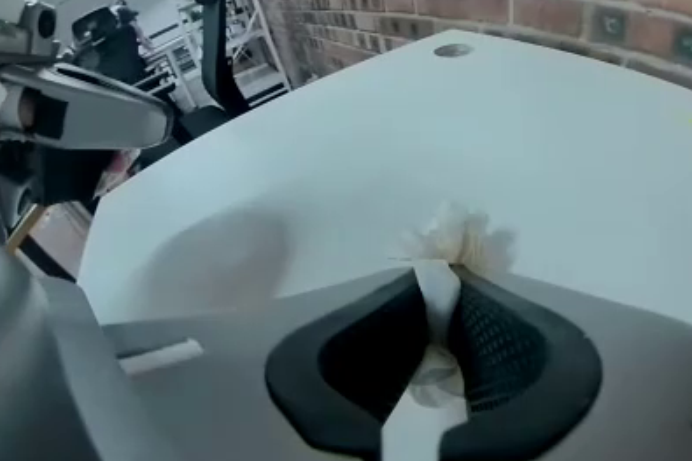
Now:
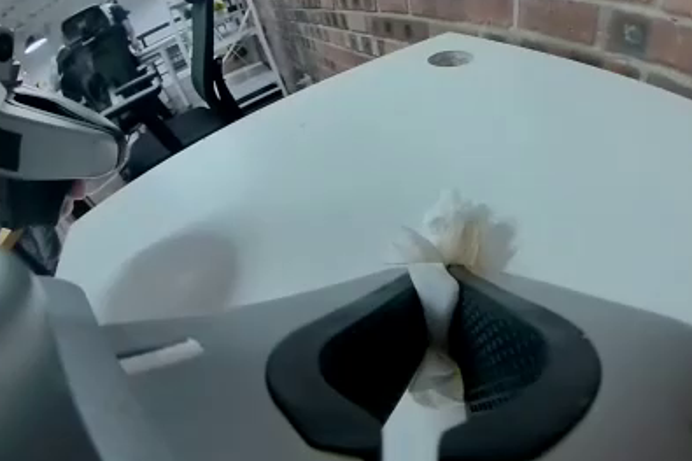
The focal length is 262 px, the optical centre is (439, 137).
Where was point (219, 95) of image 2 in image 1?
[233, 91]
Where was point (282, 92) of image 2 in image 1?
[288, 90]
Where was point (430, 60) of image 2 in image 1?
[434, 52]
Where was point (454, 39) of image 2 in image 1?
[456, 34]
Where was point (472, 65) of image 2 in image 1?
[472, 56]
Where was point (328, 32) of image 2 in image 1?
[337, 32]
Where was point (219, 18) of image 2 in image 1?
[229, 19]
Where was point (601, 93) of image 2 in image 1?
[584, 76]
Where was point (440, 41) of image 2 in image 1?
[443, 36]
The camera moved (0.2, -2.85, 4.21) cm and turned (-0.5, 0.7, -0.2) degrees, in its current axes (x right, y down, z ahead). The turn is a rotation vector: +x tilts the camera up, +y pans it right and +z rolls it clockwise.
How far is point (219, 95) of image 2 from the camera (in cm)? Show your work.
In image 1: (233, 91)
Lens distortion: too large to triangulate
Depth ~ 96.4 cm
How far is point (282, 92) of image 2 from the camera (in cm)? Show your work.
In image 1: (288, 90)
Lens distortion: too large to triangulate
Depth ~ 203.3 cm
